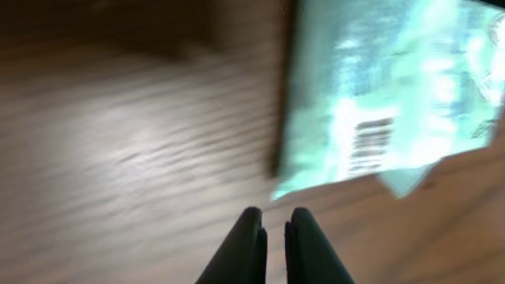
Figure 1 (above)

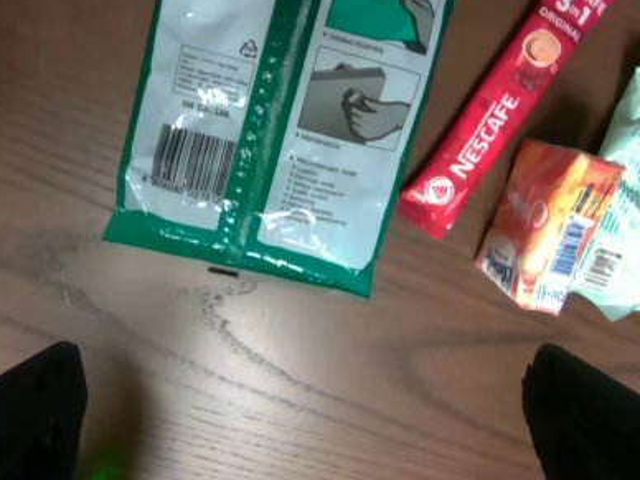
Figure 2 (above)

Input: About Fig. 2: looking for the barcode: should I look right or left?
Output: left
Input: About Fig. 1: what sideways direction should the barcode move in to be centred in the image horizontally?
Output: left
